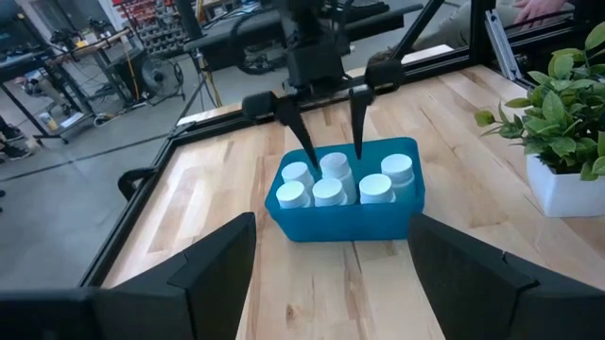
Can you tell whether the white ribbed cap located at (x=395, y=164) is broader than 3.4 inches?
No
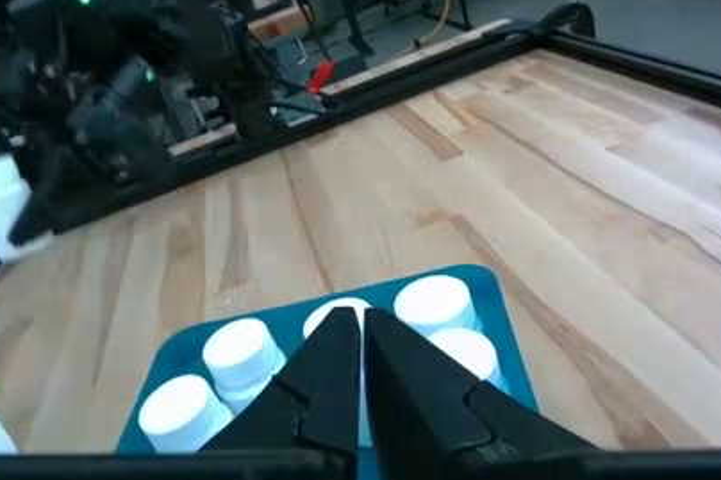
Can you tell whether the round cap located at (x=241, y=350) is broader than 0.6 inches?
Yes
